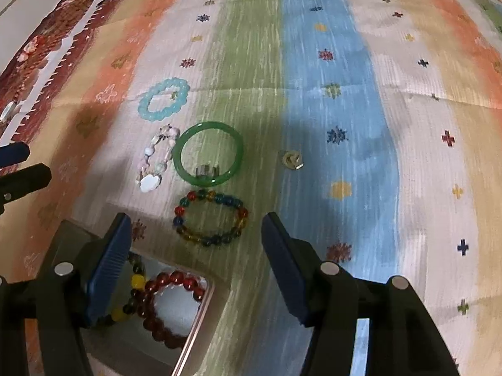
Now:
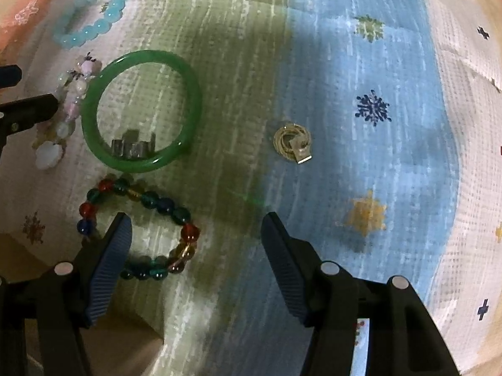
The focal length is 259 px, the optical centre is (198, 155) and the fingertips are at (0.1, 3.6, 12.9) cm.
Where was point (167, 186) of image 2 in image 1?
[228, 191]
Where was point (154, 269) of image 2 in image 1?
[223, 236]
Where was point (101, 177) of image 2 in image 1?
[187, 191]
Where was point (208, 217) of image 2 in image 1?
[252, 203]
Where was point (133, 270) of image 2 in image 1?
[210, 240]
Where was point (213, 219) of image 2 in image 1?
[255, 204]
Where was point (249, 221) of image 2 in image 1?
[274, 203]
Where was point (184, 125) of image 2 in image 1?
[234, 159]
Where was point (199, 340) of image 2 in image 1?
[254, 280]
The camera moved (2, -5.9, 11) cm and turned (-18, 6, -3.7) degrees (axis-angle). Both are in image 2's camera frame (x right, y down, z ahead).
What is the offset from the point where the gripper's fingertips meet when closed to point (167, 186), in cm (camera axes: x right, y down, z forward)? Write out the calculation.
Match in image 1: (228, 191)
Lens distortion: small
With the camera's turn undone = (228, 191) rotated by (18, -6, 3.7) degrees = (201, 110)
Parallax in y = 110 - 186 = -76 px
Pixels from centre = 110 - 155 = -45 px
Depth = (focal length × move down - pixels from centre × move ahead) / parallax = (259 × (-5.9) - (-45) × 11) / (-76) = (-1528.1 - (-495)) / (-76) = -1033.1 / (-76) = 13.6 cm
Right of the camera = (x - centre x) × depth / focal length = (167 - 198) × 13.6 / 259 = -1.6 cm
Down from the camera = (y - centre y) × depth / focal length = (186 - 155) × 13.6 / 259 = 1.6 cm
Offset = (right, down, depth) - fingertips = (-1.6, 1.6, 13.6) - (0.1, 3.6, 12.9) = (-1.7, -2.0, 0.7) cm
If I closed now, would that point be between the fingertips? maybe
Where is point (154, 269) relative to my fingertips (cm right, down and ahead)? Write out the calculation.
Match in image 1: (223, 236)
Lens distortion: small
With the camera's turn undone = (223, 236) rotated by (18, -6, 3.7) degrees = (193, 152)
Parallax in y = 152 - 269 = -117 px
Pixels from centre = 152 - 155 = -3 px
Depth = (focal length × move down - pixels from centre × move ahead) / parallax = (259 × (-5.9) - (-3) × 11) / (-117) = (-1528.1 - (-33)) / (-117) = -1495.1 / (-117) = 12.8 cm
Right of the camera ≈ -2.4 cm
Down from the camera ≈ 6.1 cm
Offset = (right, down, depth) - fingertips = (-2.4, 6.1, 12.8) - (0.1, 3.6, 12.9) = (-2.5, 2.5, -0.1) cm
If I closed now, would that point be between the fingertips? no
